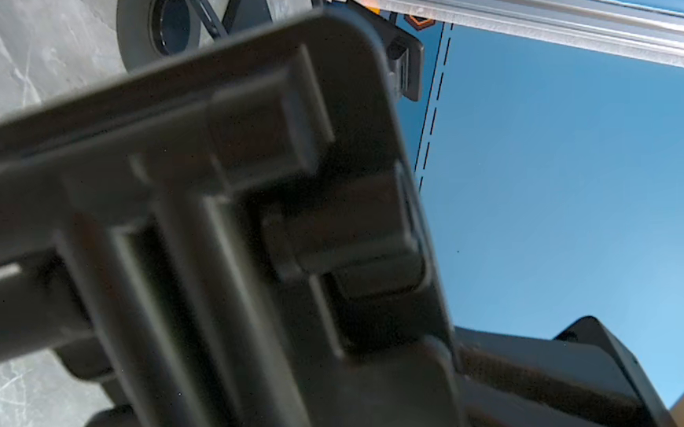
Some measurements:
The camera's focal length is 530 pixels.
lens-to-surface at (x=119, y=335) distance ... 2.9 inches
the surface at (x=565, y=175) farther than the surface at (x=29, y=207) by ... 24.2 inches
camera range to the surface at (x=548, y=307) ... 27.0 inches
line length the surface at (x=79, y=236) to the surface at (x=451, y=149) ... 26.5 inches
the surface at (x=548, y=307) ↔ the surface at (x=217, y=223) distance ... 27.3 inches
